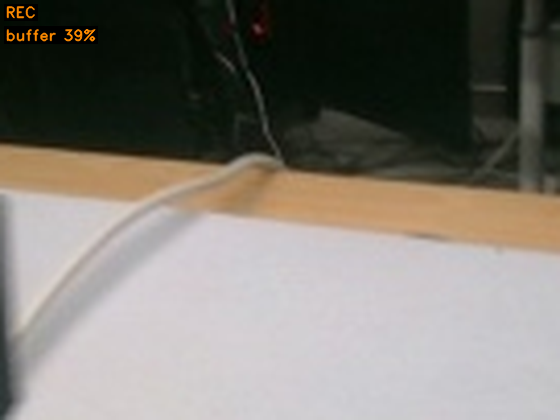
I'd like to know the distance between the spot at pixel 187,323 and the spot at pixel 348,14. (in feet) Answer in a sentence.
The real-world distance between the spot at pixel 187,323 and the spot at pixel 348,14 is approximately 6.3 feet.
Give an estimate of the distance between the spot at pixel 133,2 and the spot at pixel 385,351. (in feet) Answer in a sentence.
The Euclidean distance from the spot at pixel 133,2 to the spot at pixel 385,351 measures 4.8 feet.
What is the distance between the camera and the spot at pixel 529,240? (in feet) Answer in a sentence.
The distance from the camera to the spot at pixel 529,240 comes out to 1.5 feet.
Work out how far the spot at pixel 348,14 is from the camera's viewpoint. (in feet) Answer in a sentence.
The spot at pixel 348,14 sits 7.3 feet from the camera.
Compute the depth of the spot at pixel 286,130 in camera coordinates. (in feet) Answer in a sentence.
The distance from the camera to the spot at pixel 286,130 is 8.0 feet.
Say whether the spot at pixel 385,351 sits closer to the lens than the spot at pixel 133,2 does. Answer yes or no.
yes
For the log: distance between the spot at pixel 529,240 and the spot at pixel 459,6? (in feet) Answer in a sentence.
The spot at pixel 529,240 and the spot at pixel 459,6 sit about 5.4 feet from each other.
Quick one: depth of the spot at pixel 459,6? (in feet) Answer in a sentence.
The distance from the camera to the spot at pixel 459,6 is 6.6 feet.
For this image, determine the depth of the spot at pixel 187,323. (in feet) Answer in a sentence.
In this image, the depth of the spot at pixel 187,323 is roughly 1.3 feet.
